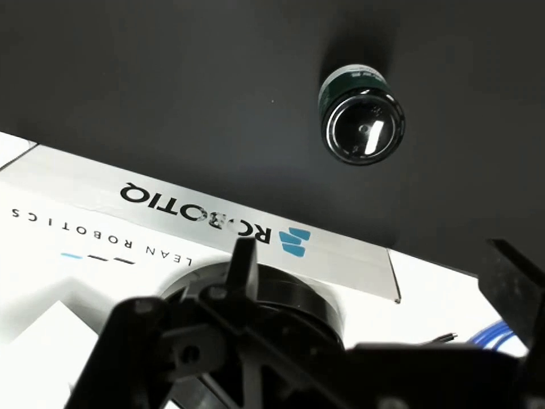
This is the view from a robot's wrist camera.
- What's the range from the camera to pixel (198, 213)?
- 0.447 m.
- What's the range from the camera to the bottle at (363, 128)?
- 0.309 m.
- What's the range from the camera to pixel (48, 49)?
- 0.409 m.
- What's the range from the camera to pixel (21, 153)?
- 0.471 m.
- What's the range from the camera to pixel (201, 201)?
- 0.465 m.
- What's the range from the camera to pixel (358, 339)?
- 0.458 m.
